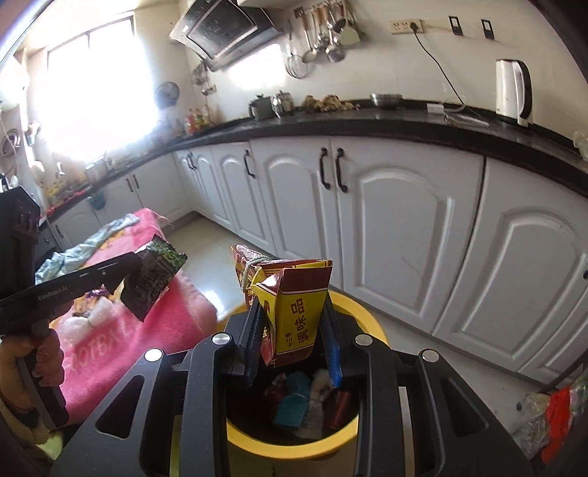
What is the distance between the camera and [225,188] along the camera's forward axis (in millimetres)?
1204

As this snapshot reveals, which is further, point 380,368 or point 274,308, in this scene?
point 274,308

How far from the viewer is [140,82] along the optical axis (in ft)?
4.928

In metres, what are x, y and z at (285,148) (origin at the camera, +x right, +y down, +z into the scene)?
(-0.022, -0.306, 0.700)

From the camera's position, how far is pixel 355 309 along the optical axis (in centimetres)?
32.2

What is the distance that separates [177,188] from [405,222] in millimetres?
1850

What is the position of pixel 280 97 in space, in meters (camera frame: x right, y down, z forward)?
(-0.060, -0.729, 0.972)

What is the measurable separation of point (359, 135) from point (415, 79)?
23.53 inches

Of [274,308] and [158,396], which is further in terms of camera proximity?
[274,308]

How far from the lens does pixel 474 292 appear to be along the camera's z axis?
43.5 centimetres

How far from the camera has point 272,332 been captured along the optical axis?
4.06 inches

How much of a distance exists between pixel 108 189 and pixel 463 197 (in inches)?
82.29

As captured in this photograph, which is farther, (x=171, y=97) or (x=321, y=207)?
(x=171, y=97)

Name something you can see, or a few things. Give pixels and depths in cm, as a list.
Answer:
- crumpled red-and-yellow packet [294, 305]: 10.0 cm

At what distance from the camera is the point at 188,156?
1.395 meters

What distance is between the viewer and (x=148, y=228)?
592 mm

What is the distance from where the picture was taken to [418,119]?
0.373 metres

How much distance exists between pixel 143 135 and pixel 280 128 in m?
1.997
